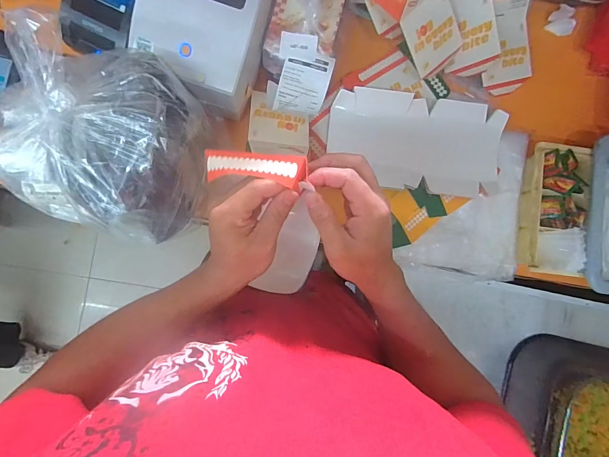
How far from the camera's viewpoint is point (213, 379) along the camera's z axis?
0.275 m

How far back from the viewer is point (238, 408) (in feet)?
0.822

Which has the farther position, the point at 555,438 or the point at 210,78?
the point at 555,438

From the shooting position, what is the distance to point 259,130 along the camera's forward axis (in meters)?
0.631

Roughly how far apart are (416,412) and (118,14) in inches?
28.23

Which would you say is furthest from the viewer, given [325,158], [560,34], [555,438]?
[560,34]

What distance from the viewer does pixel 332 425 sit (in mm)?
247

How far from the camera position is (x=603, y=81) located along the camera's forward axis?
0.722 m

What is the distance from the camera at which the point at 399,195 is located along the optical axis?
26.33 inches

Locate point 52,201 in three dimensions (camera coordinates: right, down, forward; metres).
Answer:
(-0.367, -0.040, 0.528)

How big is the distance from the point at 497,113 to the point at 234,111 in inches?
18.88

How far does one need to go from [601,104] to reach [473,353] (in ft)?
1.854

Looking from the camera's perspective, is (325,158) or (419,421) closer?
(419,421)

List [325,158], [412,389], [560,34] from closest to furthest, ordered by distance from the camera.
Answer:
[412,389]
[325,158]
[560,34]

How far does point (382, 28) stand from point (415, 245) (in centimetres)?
39.8

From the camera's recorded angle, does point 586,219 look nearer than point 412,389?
No

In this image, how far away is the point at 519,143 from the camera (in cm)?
68.5

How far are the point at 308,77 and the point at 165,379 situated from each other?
1.625 ft

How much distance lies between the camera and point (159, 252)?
1415 mm

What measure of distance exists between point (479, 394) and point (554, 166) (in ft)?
1.499

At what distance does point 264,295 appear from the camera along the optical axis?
0.434 meters

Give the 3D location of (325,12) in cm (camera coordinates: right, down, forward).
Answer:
(3.4, -35.5, 58.9)

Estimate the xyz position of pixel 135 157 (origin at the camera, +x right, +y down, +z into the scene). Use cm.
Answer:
(-20.8, -8.8, 44.5)
